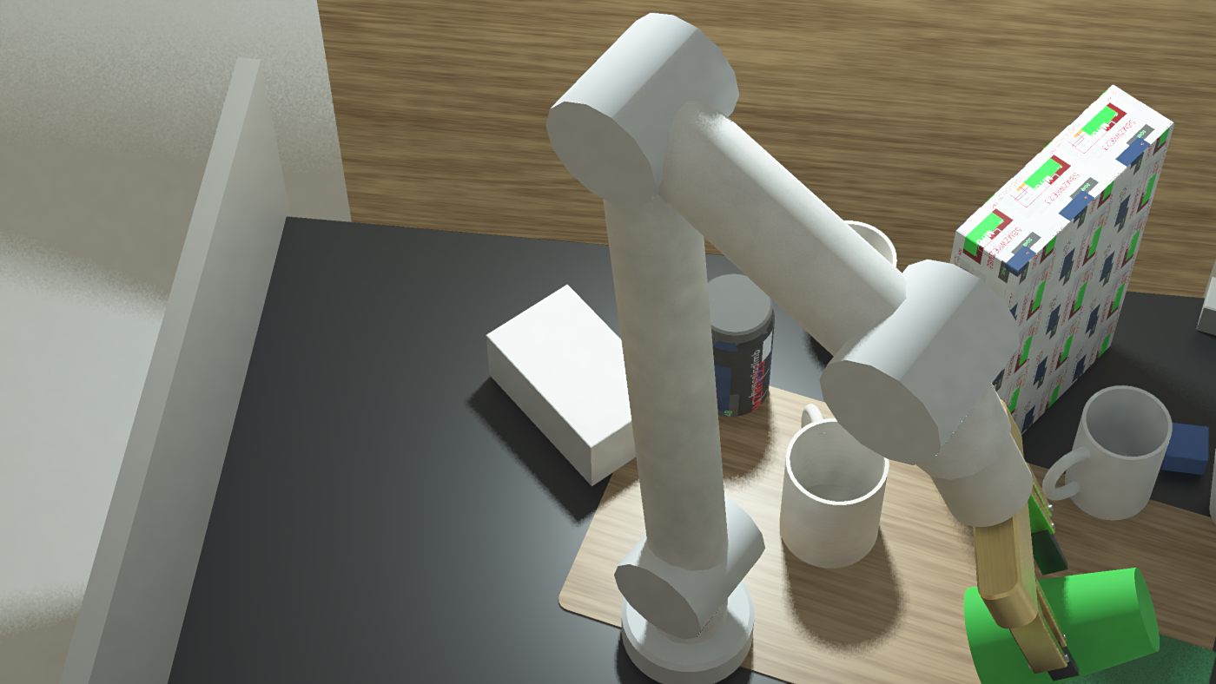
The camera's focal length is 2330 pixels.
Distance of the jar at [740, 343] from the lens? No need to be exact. 187 centimeters
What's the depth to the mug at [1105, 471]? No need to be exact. 184 centimeters
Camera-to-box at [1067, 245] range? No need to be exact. 173 centimeters
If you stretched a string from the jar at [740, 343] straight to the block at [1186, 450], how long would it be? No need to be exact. 38 centimeters
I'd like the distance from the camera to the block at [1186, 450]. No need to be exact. 191 centimeters
